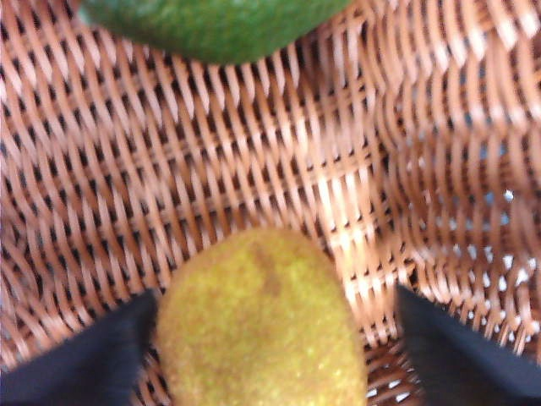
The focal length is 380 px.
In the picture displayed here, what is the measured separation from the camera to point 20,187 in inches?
5.05

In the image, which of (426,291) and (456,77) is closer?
(456,77)

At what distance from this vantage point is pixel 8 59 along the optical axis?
122 mm

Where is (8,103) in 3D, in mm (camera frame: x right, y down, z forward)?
(-86, -32, 124)

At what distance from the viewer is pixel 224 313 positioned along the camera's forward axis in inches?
3.56

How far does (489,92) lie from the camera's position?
93 mm

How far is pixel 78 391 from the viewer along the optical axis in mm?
79

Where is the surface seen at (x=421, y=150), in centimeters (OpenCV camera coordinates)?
(4.4, -1.6, 11.8)

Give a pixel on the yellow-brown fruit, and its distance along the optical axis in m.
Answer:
[263,326], 0.091 m

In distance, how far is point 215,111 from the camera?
12.9cm

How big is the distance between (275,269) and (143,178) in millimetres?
65

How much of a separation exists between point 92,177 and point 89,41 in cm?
4.3

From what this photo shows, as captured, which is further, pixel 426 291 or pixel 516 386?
pixel 426 291

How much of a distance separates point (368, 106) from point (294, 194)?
3.9cm

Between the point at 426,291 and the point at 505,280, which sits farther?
the point at 426,291

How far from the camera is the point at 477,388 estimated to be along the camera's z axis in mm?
76

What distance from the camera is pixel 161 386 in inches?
5.74

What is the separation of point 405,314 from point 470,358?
2.8cm
